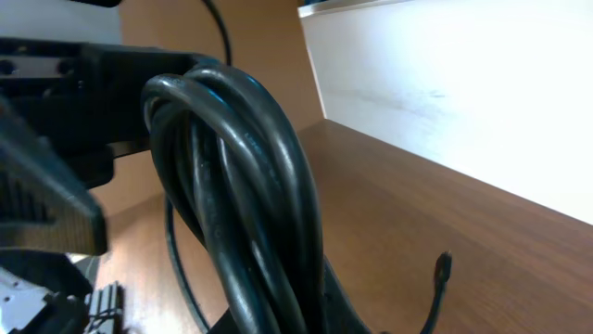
distance from camera to the spot at x=462, y=142 ... 0.63 m.
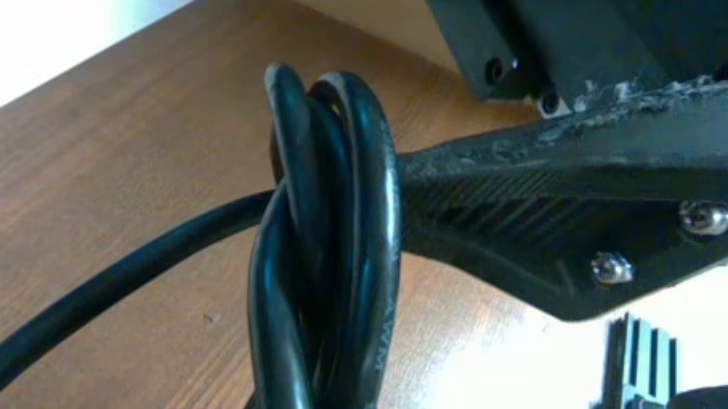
distance from camera to the spot at x=266, y=178 ... 0.62 m.
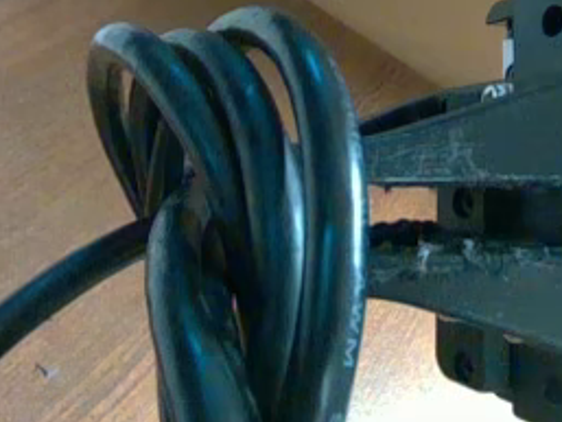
distance from camera to the spot at x=154, y=407 ... 0.48 m.
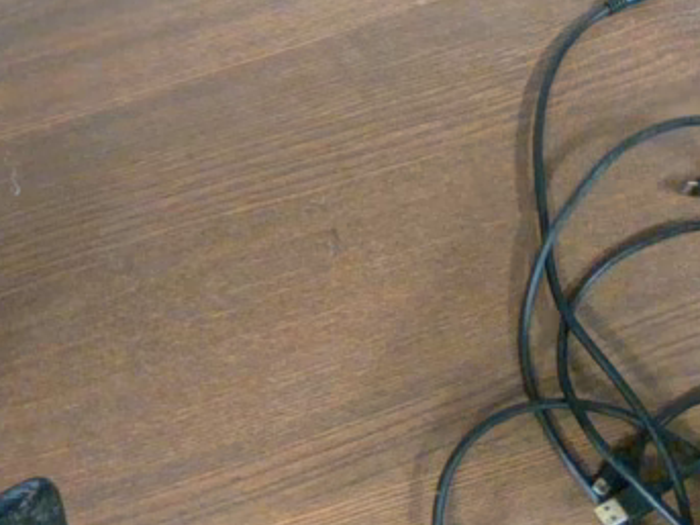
distance from camera to the spot at x=227, y=135 ... 0.44 m.
